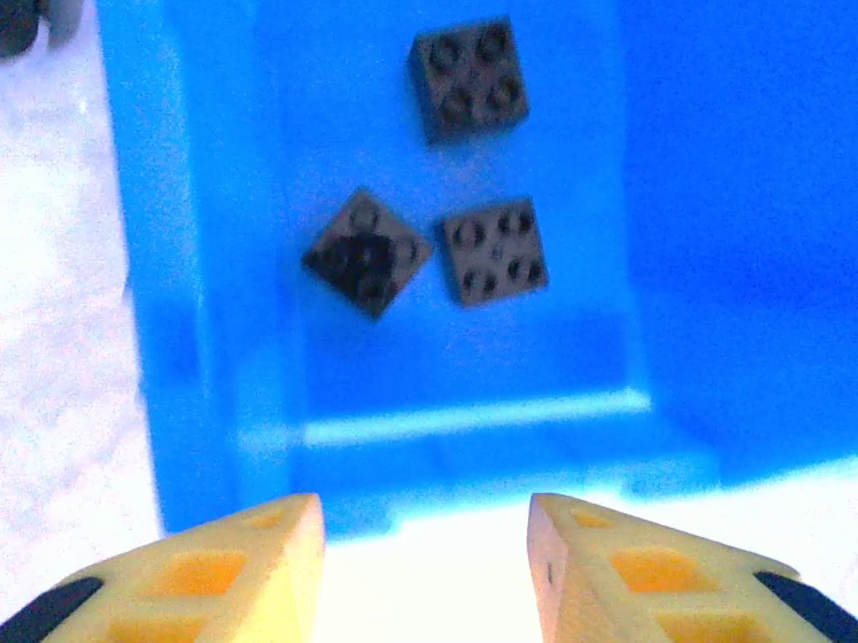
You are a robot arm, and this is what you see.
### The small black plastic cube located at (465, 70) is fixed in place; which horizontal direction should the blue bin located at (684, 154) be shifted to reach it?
Left

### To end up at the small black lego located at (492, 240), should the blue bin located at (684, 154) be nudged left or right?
Left

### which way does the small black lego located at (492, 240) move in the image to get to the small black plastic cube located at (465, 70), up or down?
Up

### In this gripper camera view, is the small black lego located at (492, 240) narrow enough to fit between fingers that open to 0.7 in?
No

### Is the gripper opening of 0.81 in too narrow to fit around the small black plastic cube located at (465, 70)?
Yes

